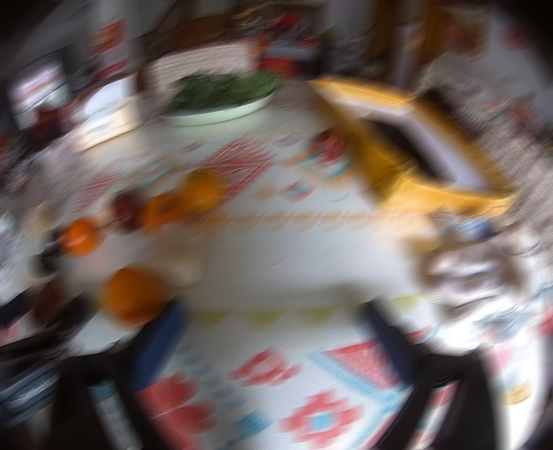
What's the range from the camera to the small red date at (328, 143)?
184 millimetres

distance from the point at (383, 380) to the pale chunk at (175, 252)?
135 millimetres

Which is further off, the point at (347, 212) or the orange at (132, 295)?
the point at (347, 212)

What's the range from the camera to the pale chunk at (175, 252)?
106 millimetres

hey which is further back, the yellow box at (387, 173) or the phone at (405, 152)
the phone

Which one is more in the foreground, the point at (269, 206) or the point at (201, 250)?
the point at (201, 250)

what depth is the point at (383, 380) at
86 millimetres

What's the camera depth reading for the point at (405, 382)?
53 millimetres

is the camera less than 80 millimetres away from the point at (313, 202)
no

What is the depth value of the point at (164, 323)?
80 millimetres

